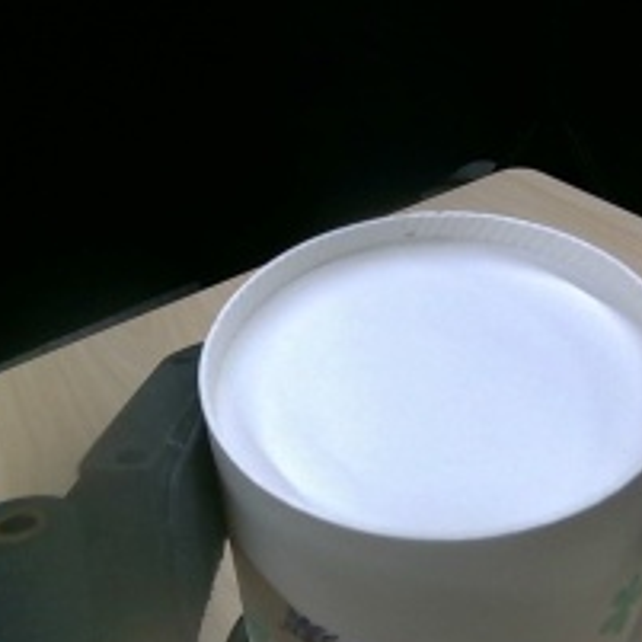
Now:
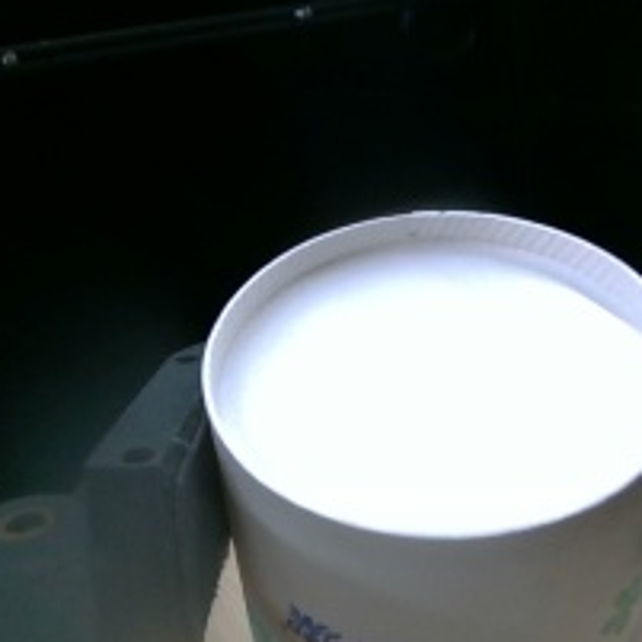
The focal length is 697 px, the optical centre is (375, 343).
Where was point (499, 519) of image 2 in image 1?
moved
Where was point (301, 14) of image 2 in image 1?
out of view
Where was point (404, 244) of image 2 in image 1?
moved
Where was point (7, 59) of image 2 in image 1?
out of view
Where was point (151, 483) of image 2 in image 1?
on the gripper
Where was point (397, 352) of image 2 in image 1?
moved
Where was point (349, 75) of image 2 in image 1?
out of view
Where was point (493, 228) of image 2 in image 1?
moved
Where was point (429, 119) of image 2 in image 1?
out of view
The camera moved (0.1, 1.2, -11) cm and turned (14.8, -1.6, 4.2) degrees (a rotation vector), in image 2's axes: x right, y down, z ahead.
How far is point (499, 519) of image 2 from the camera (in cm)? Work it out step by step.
In image 1: it moved, so can't triangulate
Estimated depth ≈ 6.9 cm
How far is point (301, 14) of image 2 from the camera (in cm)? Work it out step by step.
In image 1: out of view, so can't triangulate
Estimated depth ≈ 87.6 cm
